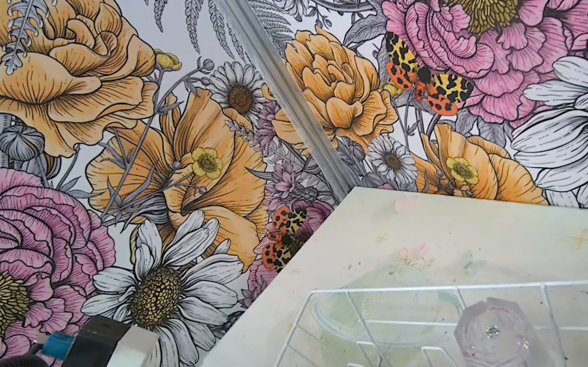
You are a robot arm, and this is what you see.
The camera sees the spot at pixel <129, 250> at a depth of 720 millimeters.
Looking through the camera, the spot at pixel <540, 264> is about 423 millimeters away.
From the camera's viewpoint, the farther of the spot at pixel <253, 349> and the spot at pixel <245, 36> is the spot at pixel <245, 36>.
In this image, the depth of the spot at pixel <89, 191> is roughly 689 millimeters.
The spot at pixel <577, 141> appears at a camera distance of 414 millimeters.
From the spot at pixel <89, 191> to the spot at pixel <577, 141> it is 749 millimeters.
The spot at pixel <129, 250> lies at a distance from the spot at pixel <540, 264> of about 674 millimeters.
The spot at pixel <538, 225> lies at roughly 470 millimeters from the camera.
